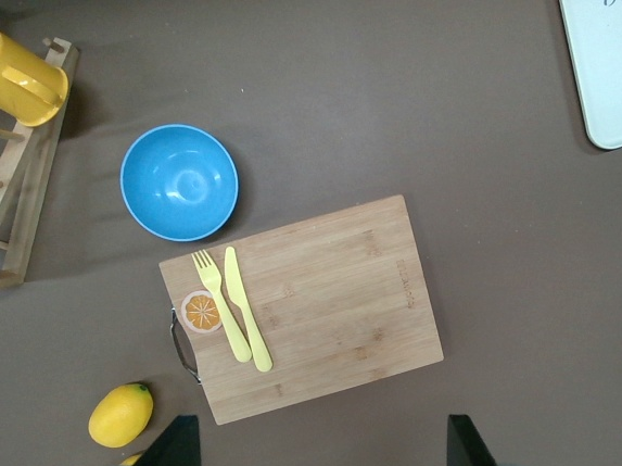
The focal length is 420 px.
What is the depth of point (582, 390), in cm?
62.2
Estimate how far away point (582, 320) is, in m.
0.606
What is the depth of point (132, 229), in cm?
54.2
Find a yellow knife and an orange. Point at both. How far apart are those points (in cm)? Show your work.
Yellow knife: at (232, 276), depth ≈ 54.4 cm
Orange: at (199, 310), depth ≈ 54.7 cm
Offset in the image plane ≈ 6.3 cm
Depth offset = 54.7 - 54.4 = 0.3 cm
Distance = √(offset in the image plane² + depth offset²) = √(6.3² + 0.3²) = 6.3 cm
